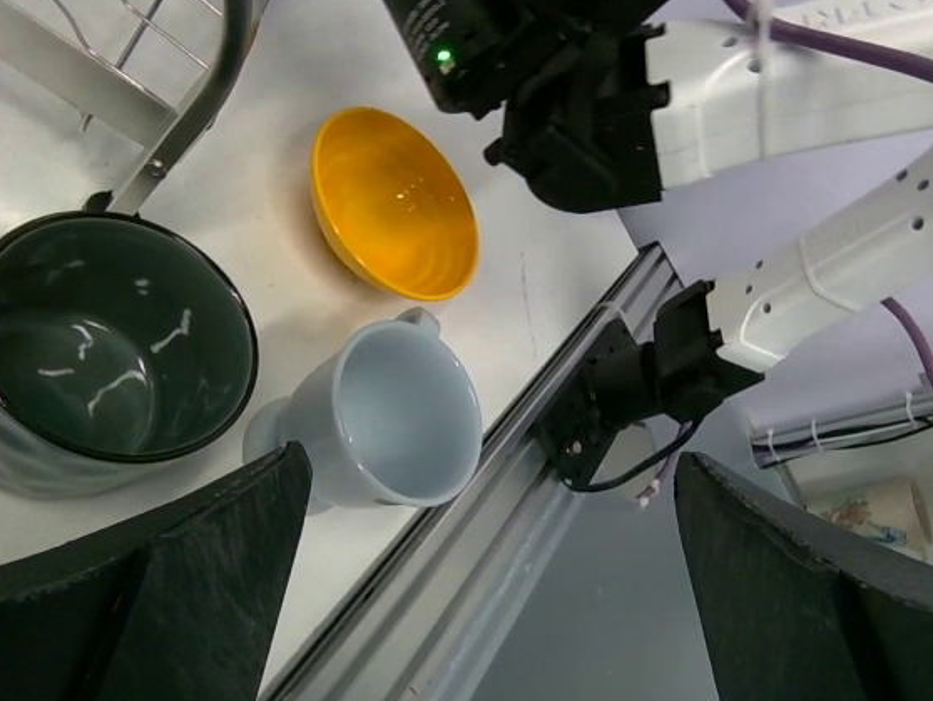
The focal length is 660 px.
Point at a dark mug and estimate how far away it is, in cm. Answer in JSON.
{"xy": [122, 345], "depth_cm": 28.6}
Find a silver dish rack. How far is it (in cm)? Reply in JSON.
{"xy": [89, 69], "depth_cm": 26.0}
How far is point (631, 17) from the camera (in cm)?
26.2
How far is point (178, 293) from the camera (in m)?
0.256
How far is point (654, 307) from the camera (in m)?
0.738
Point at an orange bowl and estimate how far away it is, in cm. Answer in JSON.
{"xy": [393, 211], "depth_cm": 43.5}
